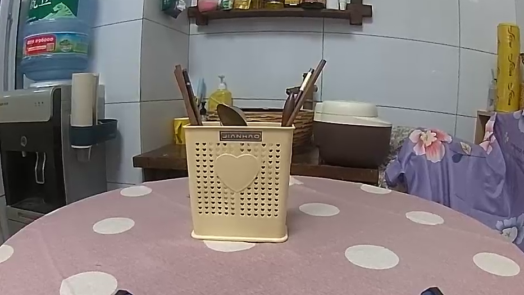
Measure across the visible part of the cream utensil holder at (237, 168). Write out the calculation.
Physical size ~ 13.0 cm
Opposite edges: (188, 180), (288, 182)
Size in pixels = sqrt((288 - 188)**2 + (182 - 180)**2) = 100 px
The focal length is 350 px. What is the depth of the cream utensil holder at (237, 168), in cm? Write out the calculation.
Distance from the camera = focal length * physical size / size in pixels = 350 * 13.0 / 100 = 45.5 cm
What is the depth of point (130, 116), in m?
1.12
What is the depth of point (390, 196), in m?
0.69
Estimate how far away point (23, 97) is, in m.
0.85
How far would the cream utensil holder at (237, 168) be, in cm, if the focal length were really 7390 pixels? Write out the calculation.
Distance from the camera = focal length * physical size / size in pixels = 7390 * 13.0 / 100 = 960.7 cm
